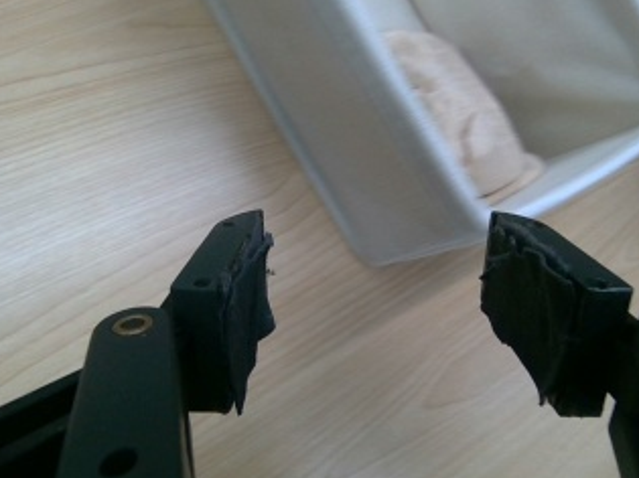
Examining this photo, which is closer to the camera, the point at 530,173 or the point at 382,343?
the point at 530,173

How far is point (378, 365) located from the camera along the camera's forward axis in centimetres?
21.0

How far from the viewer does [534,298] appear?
0.084 metres

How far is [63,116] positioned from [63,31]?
39 mm

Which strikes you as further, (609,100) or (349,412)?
(349,412)

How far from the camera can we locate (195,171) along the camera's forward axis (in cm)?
20.2

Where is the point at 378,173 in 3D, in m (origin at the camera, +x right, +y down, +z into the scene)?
(0.021, -0.023, 0.154)

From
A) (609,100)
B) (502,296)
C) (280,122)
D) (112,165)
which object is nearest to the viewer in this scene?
(502,296)

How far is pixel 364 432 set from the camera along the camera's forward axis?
204 millimetres

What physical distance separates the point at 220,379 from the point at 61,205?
0.146m

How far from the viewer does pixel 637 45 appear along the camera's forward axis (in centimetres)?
15.2

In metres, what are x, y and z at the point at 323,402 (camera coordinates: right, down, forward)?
(0.002, 0.075, 0.201)

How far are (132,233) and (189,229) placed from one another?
23 millimetres

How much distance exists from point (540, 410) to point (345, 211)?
15.1 centimetres

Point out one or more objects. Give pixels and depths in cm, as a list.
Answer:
- bin (380,146): 14.3 cm

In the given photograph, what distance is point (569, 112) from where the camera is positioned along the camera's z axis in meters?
0.186

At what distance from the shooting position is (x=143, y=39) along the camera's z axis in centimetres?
20.4

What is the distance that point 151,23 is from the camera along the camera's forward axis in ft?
0.677
